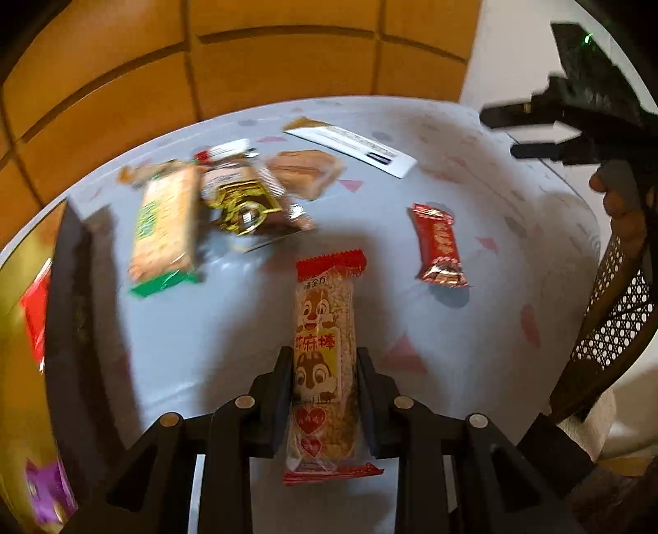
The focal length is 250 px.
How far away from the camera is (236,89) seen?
336 millimetres

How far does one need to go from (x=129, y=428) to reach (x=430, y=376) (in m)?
0.177

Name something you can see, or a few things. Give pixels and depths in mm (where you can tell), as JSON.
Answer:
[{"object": "white sachet", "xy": [354, 144], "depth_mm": 265}, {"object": "wicker chair", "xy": [609, 329]}, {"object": "long squirrel-print snack bar", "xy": [325, 325], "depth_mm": 108}, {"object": "open dark box", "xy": [70, 329]}, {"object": "small red candy bar", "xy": [439, 245], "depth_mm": 163}]

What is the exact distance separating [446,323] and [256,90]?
0.491m

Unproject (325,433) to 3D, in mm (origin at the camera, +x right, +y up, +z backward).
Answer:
(1, -54, -81)

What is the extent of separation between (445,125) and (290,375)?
0.524 meters

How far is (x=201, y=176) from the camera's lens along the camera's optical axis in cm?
16.7

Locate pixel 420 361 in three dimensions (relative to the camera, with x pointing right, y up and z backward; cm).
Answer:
(5.5, -4.3, -13.2)

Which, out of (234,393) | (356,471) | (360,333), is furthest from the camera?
(360,333)

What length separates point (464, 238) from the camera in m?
0.196

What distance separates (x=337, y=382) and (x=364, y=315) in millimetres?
61

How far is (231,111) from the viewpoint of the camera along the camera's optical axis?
14.50 inches

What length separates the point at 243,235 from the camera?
154 mm

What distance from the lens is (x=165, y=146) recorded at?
27.4 centimetres

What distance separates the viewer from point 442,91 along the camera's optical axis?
52.4 centimetres

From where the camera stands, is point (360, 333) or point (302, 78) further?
point (302, 78)

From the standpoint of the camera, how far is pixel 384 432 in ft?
0.216

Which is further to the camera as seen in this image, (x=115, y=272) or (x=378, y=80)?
(x=378, y=80)
